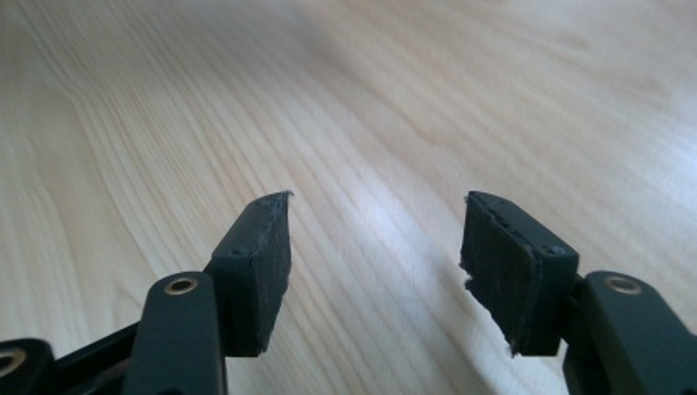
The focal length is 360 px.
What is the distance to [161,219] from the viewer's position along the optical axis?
13.6 cm

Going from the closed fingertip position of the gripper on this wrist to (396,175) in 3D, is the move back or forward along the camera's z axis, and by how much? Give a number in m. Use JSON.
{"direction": "forward", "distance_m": 0.027}

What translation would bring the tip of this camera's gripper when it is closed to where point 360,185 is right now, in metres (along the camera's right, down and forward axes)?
(-0.004, -0.011, 0.026)

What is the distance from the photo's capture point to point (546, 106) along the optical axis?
152 mm

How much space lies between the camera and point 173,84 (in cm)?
17.2

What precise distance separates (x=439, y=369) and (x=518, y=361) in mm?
24

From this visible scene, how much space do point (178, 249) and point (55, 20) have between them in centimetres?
17.5

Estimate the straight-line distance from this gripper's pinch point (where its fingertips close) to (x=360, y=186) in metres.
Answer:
0.028

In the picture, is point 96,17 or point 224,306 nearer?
point 224,306

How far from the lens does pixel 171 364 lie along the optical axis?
4.8cm

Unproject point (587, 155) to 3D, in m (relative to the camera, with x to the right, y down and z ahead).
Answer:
(0.094, -0.016, 0.139)

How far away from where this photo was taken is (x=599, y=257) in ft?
0.391

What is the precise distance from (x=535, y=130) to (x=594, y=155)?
0.023 metres

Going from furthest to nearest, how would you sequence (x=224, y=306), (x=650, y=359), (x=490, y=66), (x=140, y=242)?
(x=490, y=66) > (x=140, y=242) > (x=224, y=306) > (x=650, y=359)

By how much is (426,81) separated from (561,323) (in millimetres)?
122

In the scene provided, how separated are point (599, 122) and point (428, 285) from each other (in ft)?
0.332

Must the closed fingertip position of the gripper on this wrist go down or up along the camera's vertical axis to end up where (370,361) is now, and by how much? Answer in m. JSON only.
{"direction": "down", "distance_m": 0.043}

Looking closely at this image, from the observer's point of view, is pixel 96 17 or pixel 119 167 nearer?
pixel 119 167

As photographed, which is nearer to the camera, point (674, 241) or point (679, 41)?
point (674, 241)

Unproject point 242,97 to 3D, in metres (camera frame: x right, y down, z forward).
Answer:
(-0.049, -0.046, 0.165)

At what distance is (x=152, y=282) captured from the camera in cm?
12.4

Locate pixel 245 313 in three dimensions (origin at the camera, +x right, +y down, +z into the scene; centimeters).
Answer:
(-2.0, 2.3, 7.0)

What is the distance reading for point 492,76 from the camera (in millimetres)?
162

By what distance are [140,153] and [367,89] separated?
103 mm

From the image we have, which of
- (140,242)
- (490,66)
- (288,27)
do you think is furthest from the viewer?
(288,27)

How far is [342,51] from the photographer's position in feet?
0.576

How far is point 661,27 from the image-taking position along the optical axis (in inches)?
6.72
